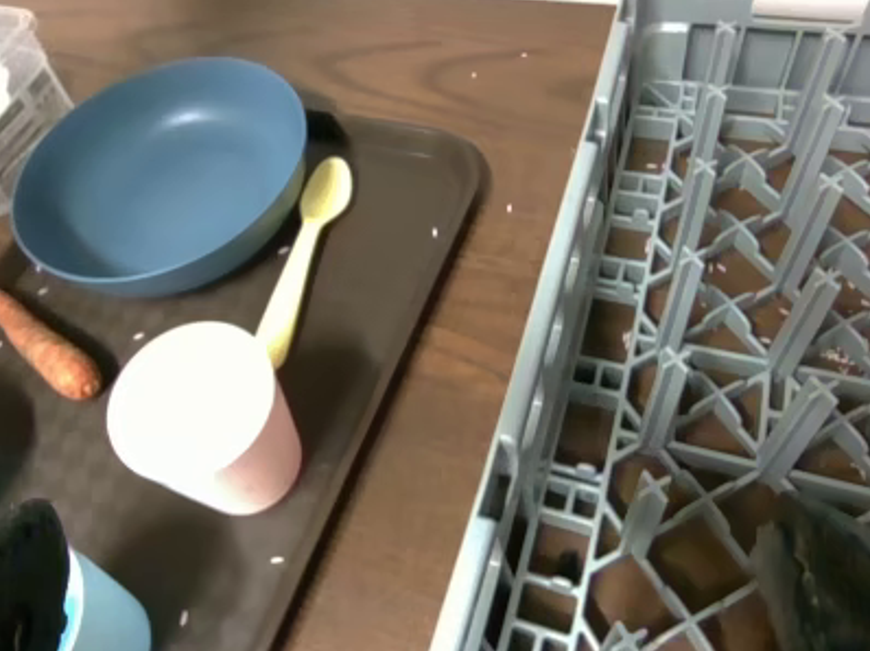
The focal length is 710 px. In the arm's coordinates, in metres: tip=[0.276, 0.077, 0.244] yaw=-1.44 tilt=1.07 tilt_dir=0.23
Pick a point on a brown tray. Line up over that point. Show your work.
Brown tray: at (191, 555)
Spot straight below the gripper: below the image
Offset right in the image ≈ -0.153 m
Offset up in the image ≈ 0.078 m
Image right, in the arm's axes = (cos(yaw), sin(yaw)) = (cos(-1.44), sin(-1.44)) = (0.130, -0.991)
Image up, in the arm's axes = (-sin(yaw), cos(yaw)) = (0.991, 0.130)
Move = offset right × image right + offset up × image up = -0.153 × (0.130, -0.991) + 0.078 × (0.991, 0.130) = (0.057, 0.162) m
New position = tip + move = (0.276, 0.077) + (0.057, 0.162) = (0.333, 0.239) m
Length of the move = √(0.057² + 0.162²) = 0.172 m
Lined up already (within 0.02 m)? 0.172 ≥ 0.02, so no
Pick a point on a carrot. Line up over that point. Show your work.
Carrot: at (64, 365)
Spot straight below the gripper: below the image
Offset right in the image ≈ -0.237 m
Offset up in the image ≈ 0.181 m
Image right, in the arm's axes = (cos(yaw), sin(yaw)) = (cos(-1.44), sin(-1.44)) = (0.130, -0.991)
Image up, in the arm's axes = (-sin(yaw), cos(yaw)) = (0.991, 0.130)
Move = offset right × image right + offset up × image up = -0.237 × (0.130, -0.991) + 0.181 × (0.991, 0.130) = (0.149, 0.258) m
New position = tip + move = (0.276, 0.077) + (0.149, 0.258) = (0.425, 0.335) m
Length of the move = √(0.149² + 0.258²) = 0.298 m
Lined up already (within 0.02 m)? 0.298 ≥ 0.02, so no
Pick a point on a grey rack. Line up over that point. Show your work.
Grey rack: at (816, 320)
Spot straight below the gripper: below the image
Offset right in the image ≈ 0.150 m
Offset up in the image ≈ 0.148 m
Image right, in the arm's axes = (cos(yaw), sin(yaw)) = (cos(-1.44), sin(-1.44)) = (0.130, -0.991)
Image up, in the arm's axes = (-sin(yaw), cos(yaw)) = (0.991, 0.130)
Move = offset right × image right + offset up × image up = 0.150 × (0.130, -0.991) + 0.148 × (0.991, 0.130) = (0.166, -0.129) m
New position = tip + move = (0.276, 0.077) + (0.166, -0.129) = (0.442, -0.052) m
Length of the move = √(0.166² + (-0.129)²) = 0.210 m
Lined up already (within 0.02 m)? 0.210 ≥ 0.02, so no
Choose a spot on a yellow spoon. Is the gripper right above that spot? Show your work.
Yellow spoon: at (326, 193)
Spot straight below the gripper: below the image
Offset right in the image ≈ -0.094 m
Offset up in the image ≈ 0.308 m
Image right, in the arm's axes = (cos(yaw), sin(yaw)) = (cos(-1.44), sin(-1.44)) = (0.130, -0.991)
Image up, in the arm's axes = (-sin(yaw), cos(yaw)) = (0.991, 0.130)
Move = offset right × image right + offset up × image up = -0.094 × (0.130, -0.991) + 0.308 × (0.991, 0.130) = (0.293, 0.133) m
New position = tip + move = (0.276, 0.077) + (0.293, 0.133) = (0.569, 0.210) m
Length of the move = √(0.293² + 0.133²) = 0.322 m
Lined up (within 0.02 m)? 0.322 ≥ 0.02, so no
